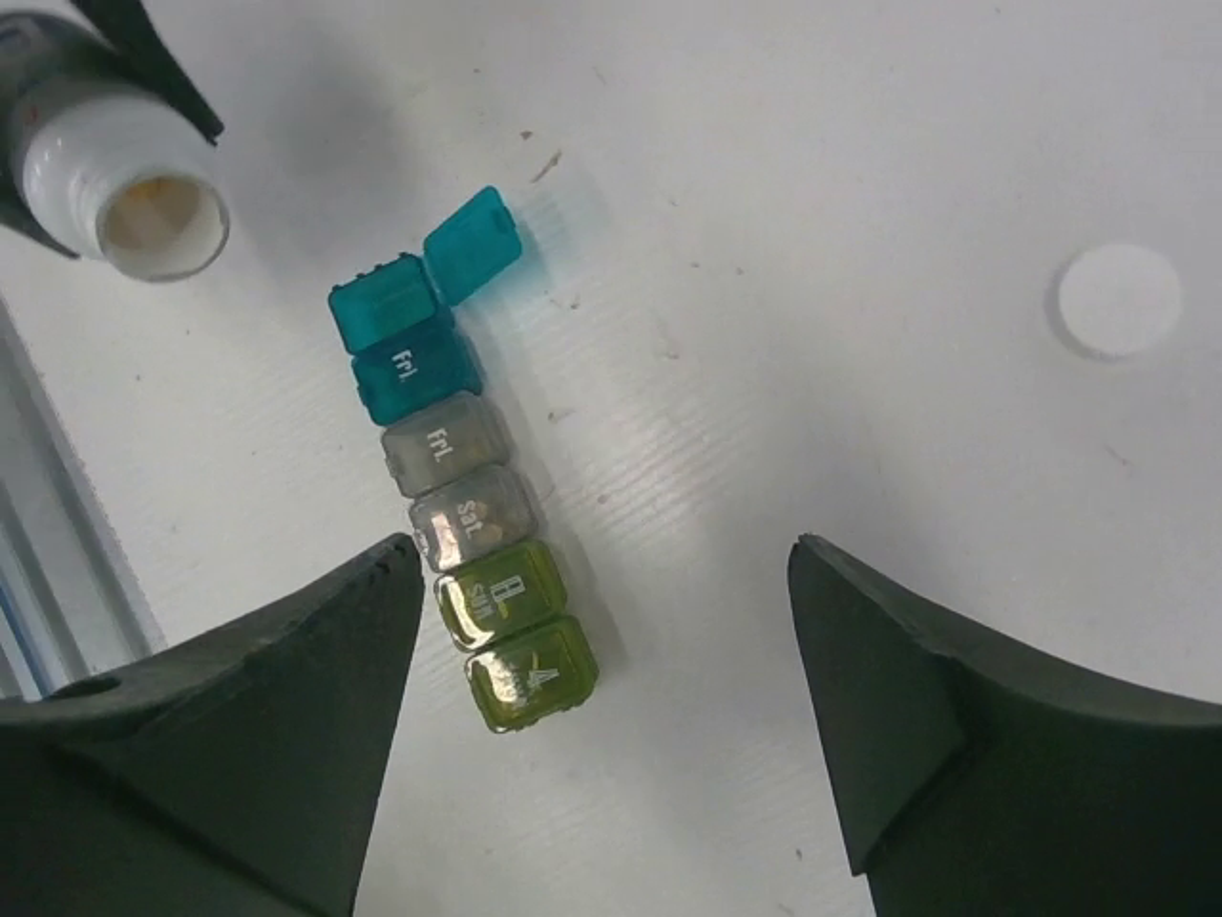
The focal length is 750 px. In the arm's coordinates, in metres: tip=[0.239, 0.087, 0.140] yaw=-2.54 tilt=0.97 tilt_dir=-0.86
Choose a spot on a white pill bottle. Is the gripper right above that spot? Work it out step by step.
White pill bottle: pixel (111, 170)
Spot straight below the gripper: (664, 540)
Gap right in the image ≈ -0.132 m
Gap up in the image ≈ 0.097 m
Image right, in the arm's axes = (cos(yaw), sin(yaw)) = (cos(-2.54), sin(-2.54)) = (-0.824, -0.566)
Image up, in the arm's axes = (-sin(yaw), cos(yaw)) = (0.566, -0.824)
Move = gap right × image right + gap up × image up = -0.132 × (-0.824, -0.566) + 0.097 × (0.566, -0.824) = (0.164, -0.005) m
Target = tip + move = (0.239, 0.087) + (0.164, -0.005) = (0.403, 0.082) m
Distance to move = √(0.164² + (-0.005)²) = 0.164 m
Lined up (within 0.02 m)? 0.164 ≥ 0.02, so no
